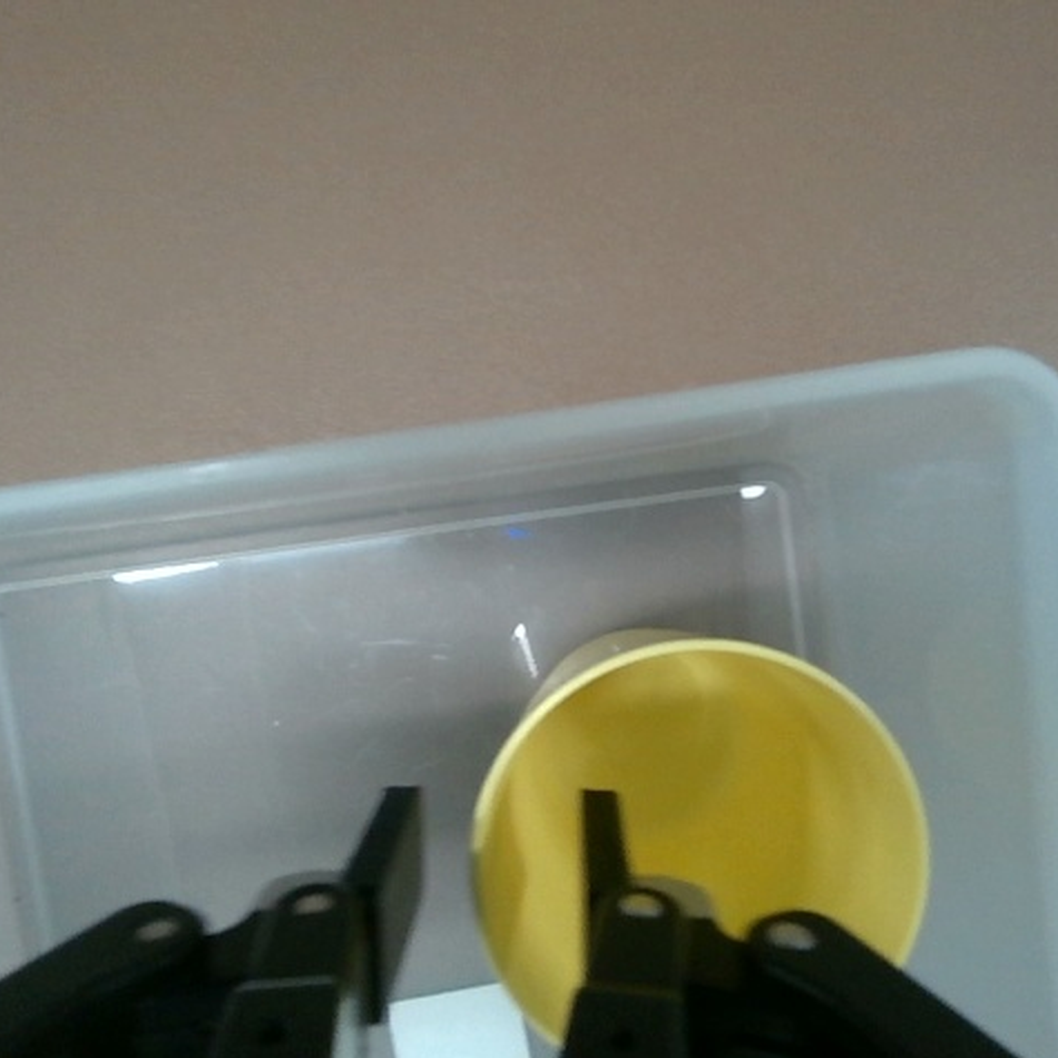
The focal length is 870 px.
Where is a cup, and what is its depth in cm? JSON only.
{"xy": [765, 789], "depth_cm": 20.6}
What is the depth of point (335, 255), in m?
0.22
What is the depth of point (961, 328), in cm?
22.8
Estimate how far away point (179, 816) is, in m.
0.23
